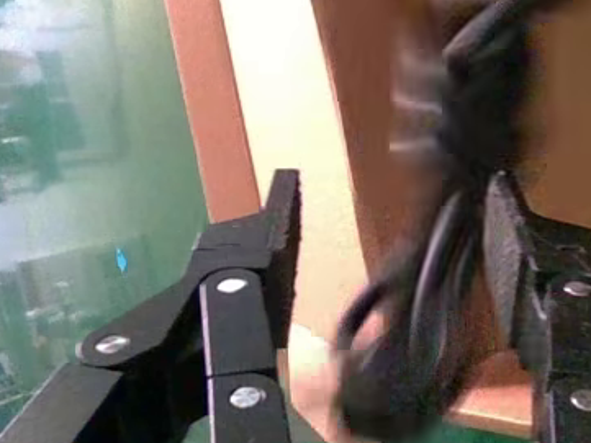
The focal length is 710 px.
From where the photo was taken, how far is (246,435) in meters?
0.09

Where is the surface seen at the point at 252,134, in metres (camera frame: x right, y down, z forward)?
(-0.024, -0.050, 0.412)

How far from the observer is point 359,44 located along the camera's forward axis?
10.54 inches

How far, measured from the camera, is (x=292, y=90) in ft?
1.03

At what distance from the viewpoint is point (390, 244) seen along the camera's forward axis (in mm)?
272

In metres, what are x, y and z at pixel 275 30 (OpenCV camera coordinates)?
(-0.008, -0.086, 0.317)

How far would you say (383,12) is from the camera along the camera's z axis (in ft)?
0.89

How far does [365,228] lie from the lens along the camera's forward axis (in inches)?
10.62

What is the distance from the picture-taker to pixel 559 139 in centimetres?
24.2

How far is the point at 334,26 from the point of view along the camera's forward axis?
0.26 m

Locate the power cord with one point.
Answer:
(442, 211)
